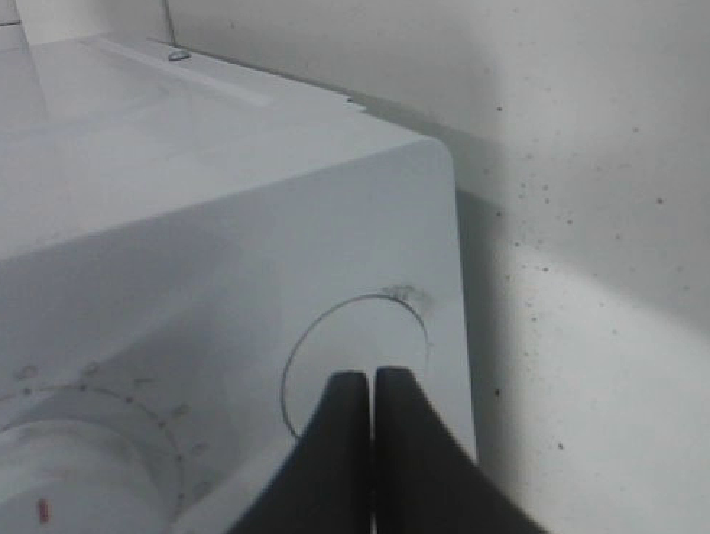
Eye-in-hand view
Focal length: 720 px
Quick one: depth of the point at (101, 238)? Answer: About 11.7 cm.
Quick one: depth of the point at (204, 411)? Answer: About 13.2 cm.
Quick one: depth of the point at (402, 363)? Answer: About 15.0 cm.
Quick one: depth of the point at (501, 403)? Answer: About 18.3 cm.
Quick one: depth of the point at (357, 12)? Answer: About 19.8 cm.
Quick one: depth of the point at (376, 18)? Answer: About 19.0 cm.
